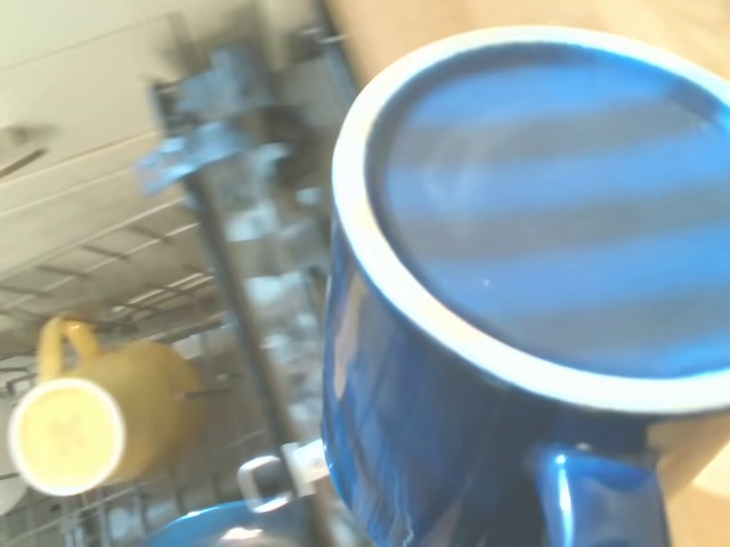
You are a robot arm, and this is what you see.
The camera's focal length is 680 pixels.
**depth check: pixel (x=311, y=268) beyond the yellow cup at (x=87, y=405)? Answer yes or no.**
No

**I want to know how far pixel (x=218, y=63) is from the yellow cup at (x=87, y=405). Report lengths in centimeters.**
Close to 24.9 centimeters.

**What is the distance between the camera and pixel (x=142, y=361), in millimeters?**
Maybe 519 millimeters.

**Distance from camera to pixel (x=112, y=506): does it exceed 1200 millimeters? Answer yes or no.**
No

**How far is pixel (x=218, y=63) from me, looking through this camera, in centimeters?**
Estimated at 34.6 centimeters.

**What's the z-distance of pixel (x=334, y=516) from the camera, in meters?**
It's roughly 0.332 meters from the lens.

